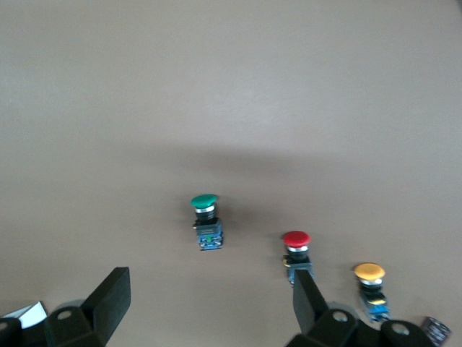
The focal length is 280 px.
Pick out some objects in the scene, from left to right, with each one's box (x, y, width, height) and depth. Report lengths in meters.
green push button: [191, 194, 26, 15]; 0.411 m
red push button: [283, 231, 28, 17]; 0.413 m
yellow push button: [354, 263, 31, 19]; 0.411 m

